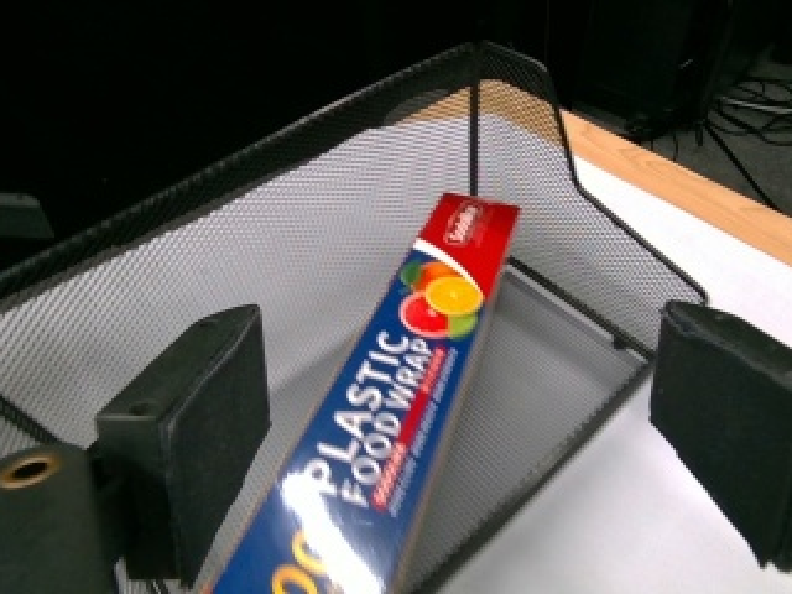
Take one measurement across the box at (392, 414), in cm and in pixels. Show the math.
True span ≈ 5.3 cm
Edges: (333, 381), (445, 444)
Apparent span = √((445 - 333)² + (444 - 381)²) = 129 px
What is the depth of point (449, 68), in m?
0.294
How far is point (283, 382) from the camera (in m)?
0.349
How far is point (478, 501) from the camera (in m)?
0.290
